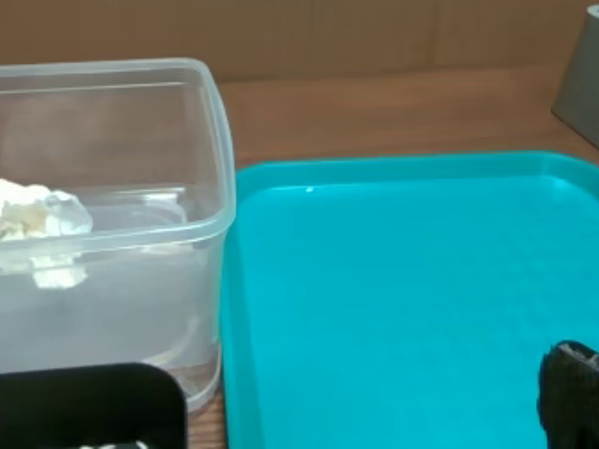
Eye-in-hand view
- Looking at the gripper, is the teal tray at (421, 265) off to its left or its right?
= right
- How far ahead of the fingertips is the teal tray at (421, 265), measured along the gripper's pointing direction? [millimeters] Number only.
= 229
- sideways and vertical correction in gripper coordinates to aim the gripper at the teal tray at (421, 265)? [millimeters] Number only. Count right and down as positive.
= 98, 149
